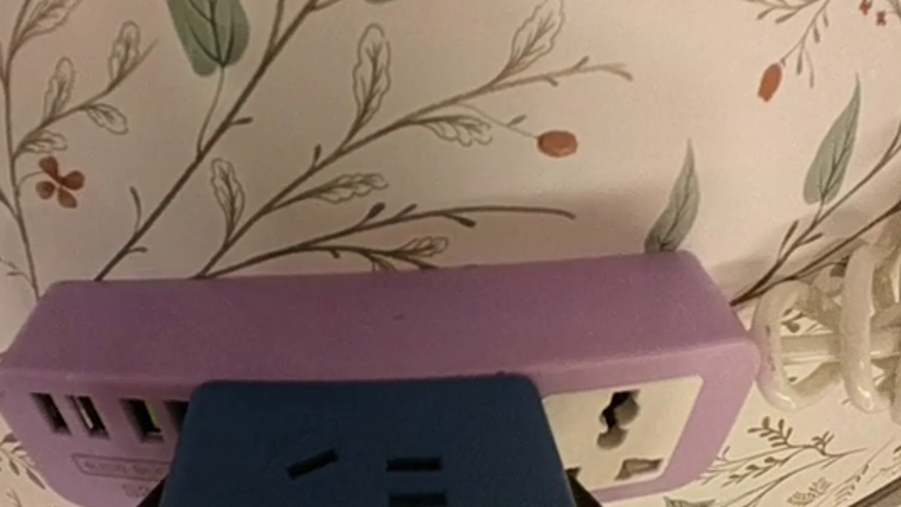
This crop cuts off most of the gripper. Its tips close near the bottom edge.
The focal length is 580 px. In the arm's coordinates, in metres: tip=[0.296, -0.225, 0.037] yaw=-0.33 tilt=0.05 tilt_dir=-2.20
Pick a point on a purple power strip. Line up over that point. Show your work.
Purple power strip: pixel (93, 384)
Spot straight below the gripper: (371, 353)
Offset right in the image ~ -0.051 m
Offset up in the image ~ 0.017 m, ignoring height (the point only appears below the landing spot because of the viewpoint)
Image right, in the arm's axes = (cos(yaw), sin(yaw)) = (cos(-0.33), sin(-0.33)) = (0.946, -0.324)
Image up, in the arm's axes = (-sin(yaw), cos(yaw)) = (0.324, 0.946)
Move = offset right * image right + offset up * image up = -0.051 * (0.946, -0.324) + 0.017 * (0.324, 0.946) = (-0.043, 0.033) m
New position = tip + move = (0.296, -0.225) + (-0.043, 0.033) = (0.253, -0.192) m
Distance to move = sqrt((-0.043)**2 + 0.033**2) = 0.054 m
Already lined up (within 0.02 m)? 0.054 >= 0.02, so no
